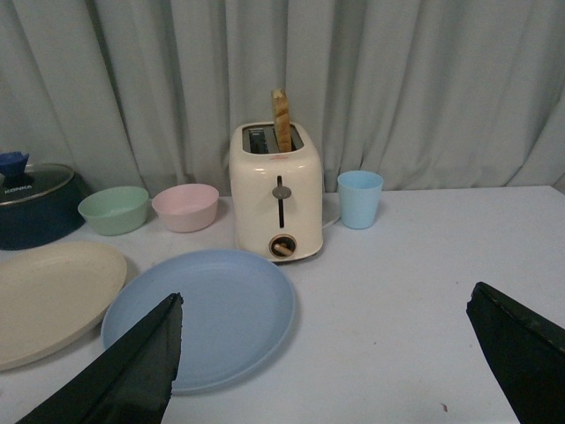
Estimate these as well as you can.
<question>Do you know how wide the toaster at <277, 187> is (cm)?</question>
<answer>12.5 cm</answer>
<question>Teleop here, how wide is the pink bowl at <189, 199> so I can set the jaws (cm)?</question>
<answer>11.3 cm</answer>
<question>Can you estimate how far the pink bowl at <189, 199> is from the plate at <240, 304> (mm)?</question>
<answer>295 mm</answer>
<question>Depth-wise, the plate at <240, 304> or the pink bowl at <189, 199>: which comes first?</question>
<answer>the plate</answer>
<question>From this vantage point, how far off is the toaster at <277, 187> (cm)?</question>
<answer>45.7 cm</answer>
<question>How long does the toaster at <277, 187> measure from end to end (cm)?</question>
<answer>19.2 cm</answer>
